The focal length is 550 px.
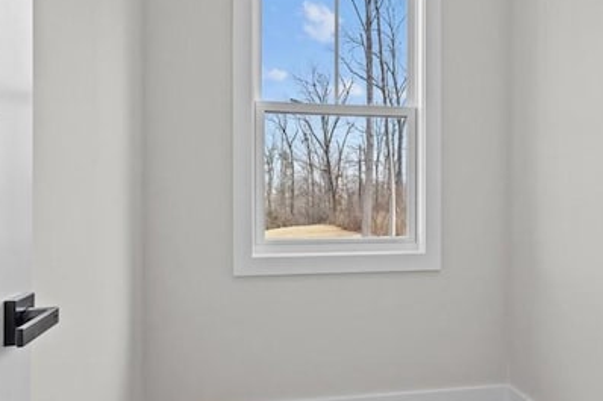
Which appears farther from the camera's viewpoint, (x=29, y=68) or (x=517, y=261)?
(x=517, y=261)

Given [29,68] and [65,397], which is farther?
[65,397]

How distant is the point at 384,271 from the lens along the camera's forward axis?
2.63 meters

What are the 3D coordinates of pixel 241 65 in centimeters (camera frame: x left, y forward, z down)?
(27, 254, -61)

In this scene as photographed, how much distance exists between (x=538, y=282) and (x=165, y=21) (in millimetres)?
2039

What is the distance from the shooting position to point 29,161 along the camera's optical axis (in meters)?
1.02

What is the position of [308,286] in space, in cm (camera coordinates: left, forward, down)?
(-4, 259, 40)

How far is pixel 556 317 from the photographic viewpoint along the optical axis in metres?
2.32

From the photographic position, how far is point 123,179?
83.3 inches

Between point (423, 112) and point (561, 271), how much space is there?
973 millimetres

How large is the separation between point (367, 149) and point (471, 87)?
23.7 inches

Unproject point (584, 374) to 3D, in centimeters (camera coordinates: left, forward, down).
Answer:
(-113, 213, 69)

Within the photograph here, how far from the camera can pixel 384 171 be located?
276 cm

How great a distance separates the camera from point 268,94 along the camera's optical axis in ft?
8.75

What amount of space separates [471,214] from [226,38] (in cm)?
144

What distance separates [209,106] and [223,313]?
94 cm

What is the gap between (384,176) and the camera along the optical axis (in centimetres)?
276

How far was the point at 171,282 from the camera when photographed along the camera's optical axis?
8.22 feet

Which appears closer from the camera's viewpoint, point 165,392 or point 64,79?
point 64,79

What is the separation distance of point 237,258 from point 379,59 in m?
1.20

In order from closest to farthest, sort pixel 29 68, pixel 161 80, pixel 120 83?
pixel 29 68 < pixel 120 83 < pixel 161 80

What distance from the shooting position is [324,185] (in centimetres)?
272

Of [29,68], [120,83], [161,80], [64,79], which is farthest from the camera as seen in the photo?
[161,80]
